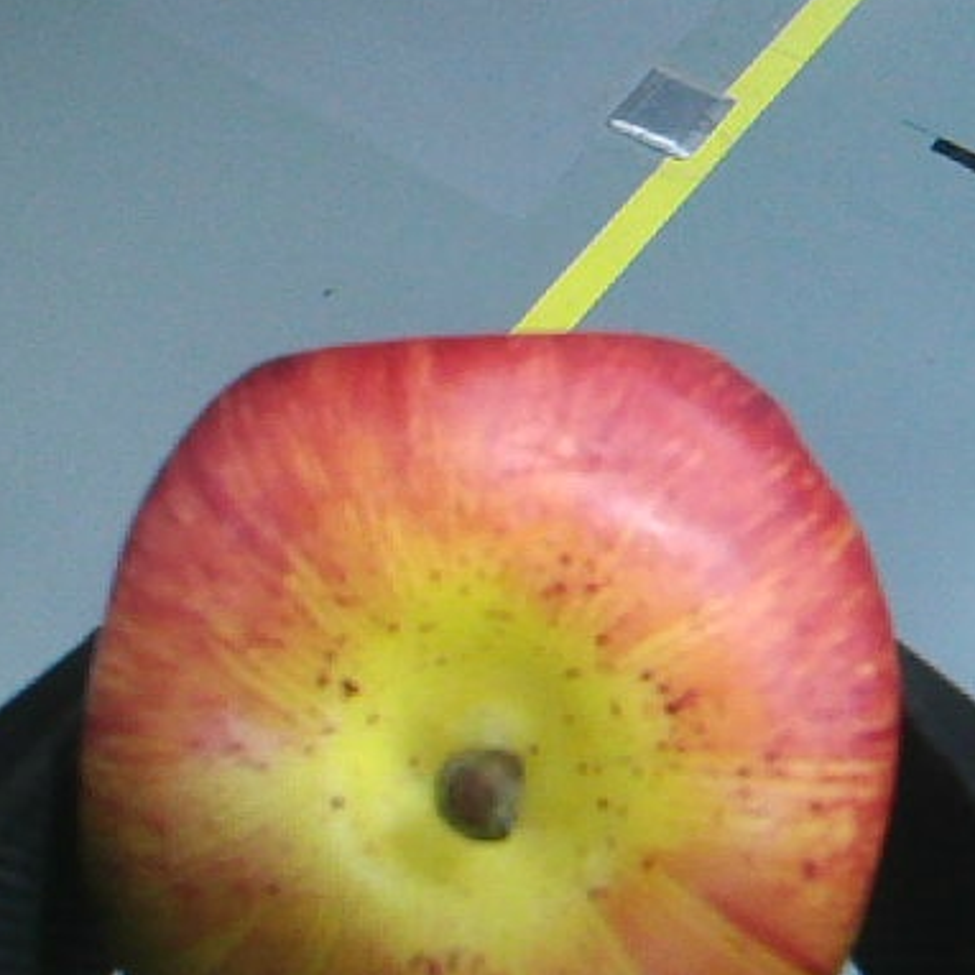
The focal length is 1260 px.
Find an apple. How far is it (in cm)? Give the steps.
Position in the image: (491, 736)
Opposite edges: (88, 698), (897, 698)
Span in pixels = 897 − 88 = 809 px
Real span ≈ 6.4 cm
Distance from the camera = focal length × real span ÷ span in pixels = 1260 × 6.4 ÷ 809 = 10.0 cm
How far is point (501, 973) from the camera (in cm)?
9.1
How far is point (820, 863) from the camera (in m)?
0.10
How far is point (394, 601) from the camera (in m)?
0.10
